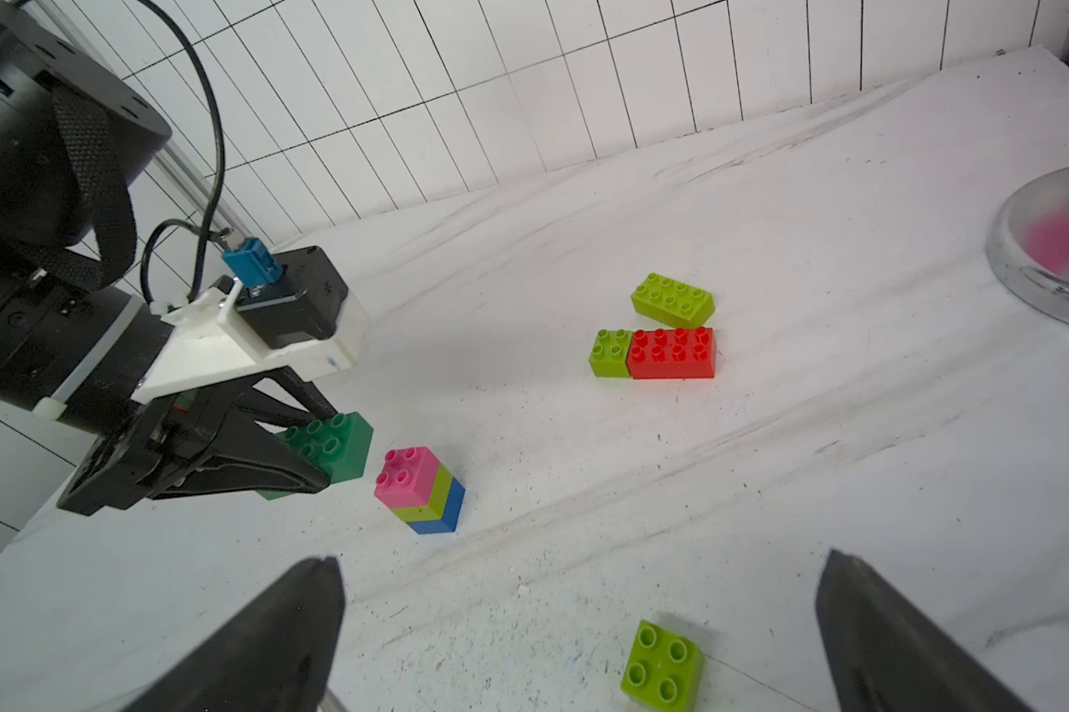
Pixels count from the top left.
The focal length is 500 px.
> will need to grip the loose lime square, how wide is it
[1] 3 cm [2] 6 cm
[1] 3 cm
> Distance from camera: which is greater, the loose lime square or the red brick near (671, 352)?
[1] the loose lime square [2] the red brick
[2] the red brick
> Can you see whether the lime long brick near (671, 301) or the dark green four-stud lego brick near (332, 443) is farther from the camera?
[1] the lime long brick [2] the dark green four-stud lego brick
[1] the lime long brick
